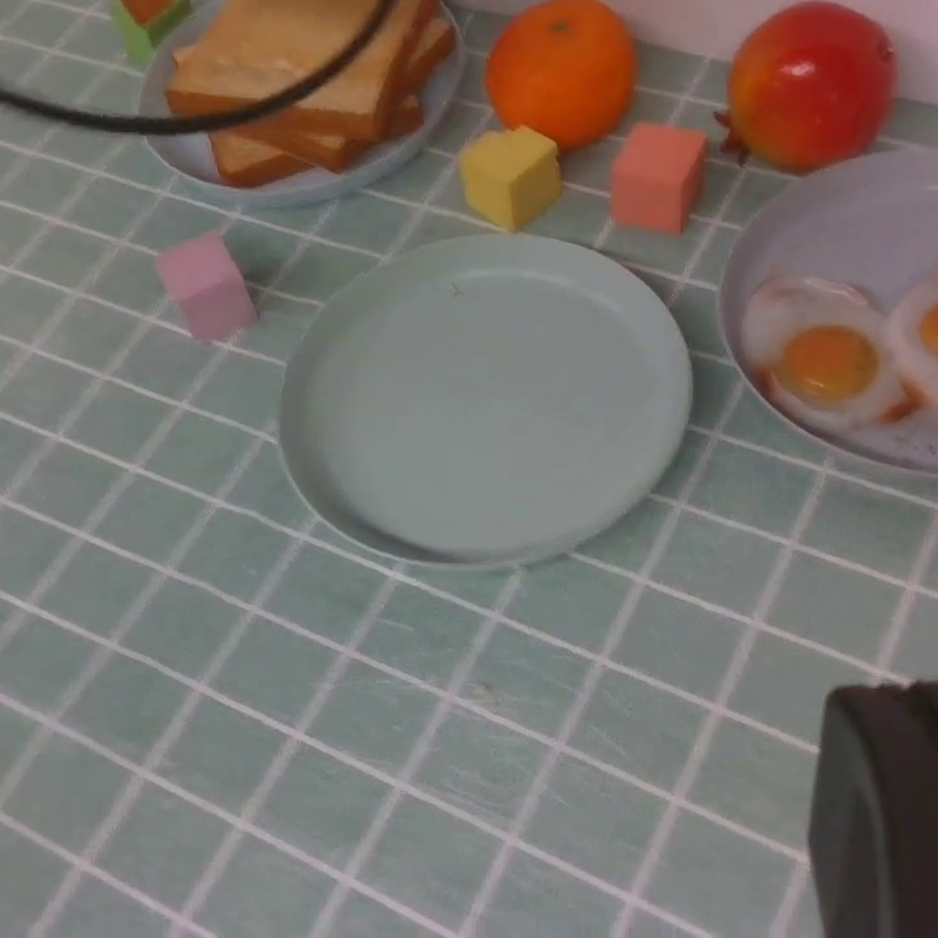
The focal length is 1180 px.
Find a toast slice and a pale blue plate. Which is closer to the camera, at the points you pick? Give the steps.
Toast slice: pixel (269, 41), depth ≈ 64.3 cm
Pale blue plate: pixel (489, 388), depth ≈ 54.9 cm
Compare the depths: 54.9 < 64.3
Closer: pale blue plate
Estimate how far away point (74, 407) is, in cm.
58.8
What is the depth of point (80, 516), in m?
0.550
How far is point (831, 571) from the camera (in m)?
0.475
